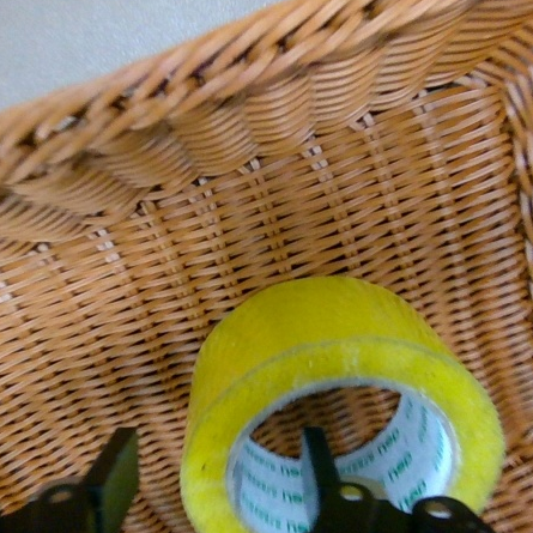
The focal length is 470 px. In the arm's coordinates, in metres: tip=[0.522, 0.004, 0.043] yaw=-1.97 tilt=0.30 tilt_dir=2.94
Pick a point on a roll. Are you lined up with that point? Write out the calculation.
Roll: at (307, 335)
Spot straight below the gripper: (218, 450)
Error right in the image ≈ 0.030 m
Error up in the image ≈ 0.046 m
Image right, in the arm's axes = (cos(yaw), sin(yaw)) = (cos(-1.97), sin(-1.97)) = (-0.389, -0.921)
Image up, in the arm's axes = (-sin(yaw), cos(yaw)) = (0.921, -0.389)
Move = error right · image right + error up · image up = 0.030 · (-0.389, -0.921) + 0.046 · (0.921, -0.389) = (0.031, -0.046) m
Target = tip + move = (0.522, 0.004) + (0.031, -0.046) = (0.553, -0.042) m
Length of the move = √(0.031² + (-0.046)²) = 0.055 m
Lined up (within 0.02 m)? 0.055 ≥ 0.02, so no
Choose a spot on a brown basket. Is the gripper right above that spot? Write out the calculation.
Brown basket: at (413, 138)
Spot straight below the gripper: (218, 450)
Error right in the image ≈ 0.077 m
Error up in the image ≈ 0.101 m
Image right, in the arm's axes = (cos(yaw), sin(yaw)) = (cos(-1.97), sin(-1.97)) = (-0.389, -0.921)
Image up, in the arm's axes = (-sin(yaw), cos(yaw)) = (0.921, -0.389)
Move = error right · image right + error up · image up = 0.077 · (-0.389, -0.921) + 0.101 · (0.921, -0.389) = (0.063, -0.110) m
Target = tip + move = (0.522, 0.004) + (0.063, -0.110) = (0.585, -0.106) m
Length of the move = √(0.063² + (-0.110)²) = 0.127 m
Lined up (within 0.02 m)? 0.127 ≥ 0.02, so no
